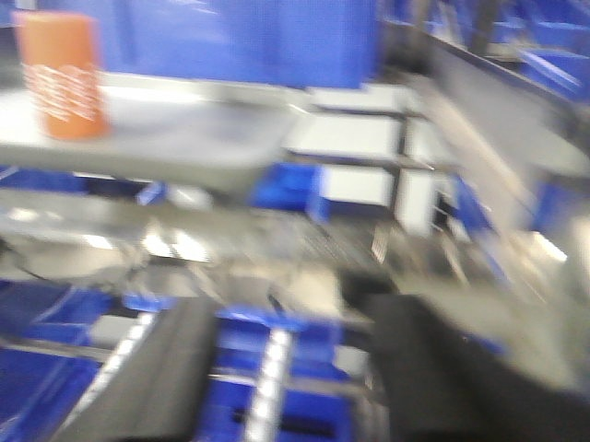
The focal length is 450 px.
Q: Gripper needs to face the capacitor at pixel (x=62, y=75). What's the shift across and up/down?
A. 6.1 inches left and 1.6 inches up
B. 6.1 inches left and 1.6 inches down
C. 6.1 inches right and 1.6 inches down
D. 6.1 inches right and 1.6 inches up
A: A.
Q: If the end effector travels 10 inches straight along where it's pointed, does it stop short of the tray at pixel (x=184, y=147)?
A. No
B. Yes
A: A.
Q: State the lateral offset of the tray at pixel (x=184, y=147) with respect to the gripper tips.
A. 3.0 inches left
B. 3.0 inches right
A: A.
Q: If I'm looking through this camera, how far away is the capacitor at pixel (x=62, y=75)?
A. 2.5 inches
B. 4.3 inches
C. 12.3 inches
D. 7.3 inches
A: C.
